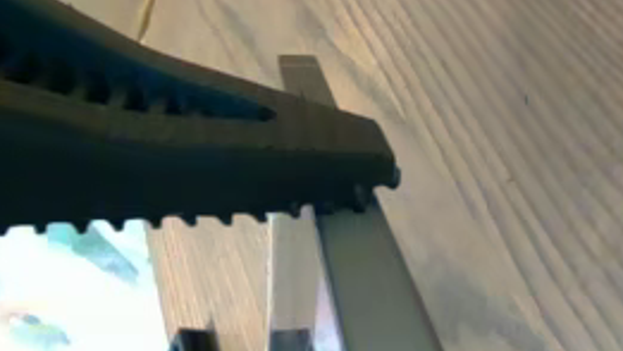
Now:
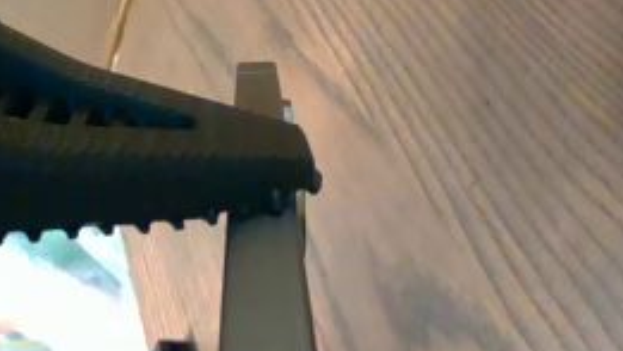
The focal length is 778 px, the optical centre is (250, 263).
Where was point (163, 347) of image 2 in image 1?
[183, 335]
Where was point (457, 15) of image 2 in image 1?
[497, 10]
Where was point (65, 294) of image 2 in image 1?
[84, 280]
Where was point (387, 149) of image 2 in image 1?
[421, 143]
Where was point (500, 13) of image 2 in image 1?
[542, 9]
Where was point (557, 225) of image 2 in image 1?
[595, 225]
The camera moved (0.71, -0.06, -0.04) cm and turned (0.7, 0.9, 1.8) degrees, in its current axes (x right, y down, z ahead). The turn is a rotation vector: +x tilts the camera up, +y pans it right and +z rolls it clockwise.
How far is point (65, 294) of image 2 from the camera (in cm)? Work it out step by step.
In image 1: (84, 280)
Lens distortion: small
With the camera's turn undone = (84, 280) rotated by (-0.7, -0.9, -1.8) degrees = (72, 295)
Shift in x = 72 - 65 = 7 px, too small to triangulate
Estimated depth ~ 95.1 cm
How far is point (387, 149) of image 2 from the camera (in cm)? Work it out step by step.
In image 1: (421, 143)
Lens distortion: small
With the camera's turn undone = (421, 143) rotated by (-0.7, -0.9, -1.8) degrees = (404, 148)
Shift in x = 404 - 387 = 17 px
Pixels from centre = 404 - 250 = 154 px
Depth = (focal length * move right - pixels from centre * move ahead) / shift = (778 * 0.71 - 154 * (-0.04)) / 17 = (552.38 - (-6.16)) / 17 = 558.54 / 17 = 32.9 cm
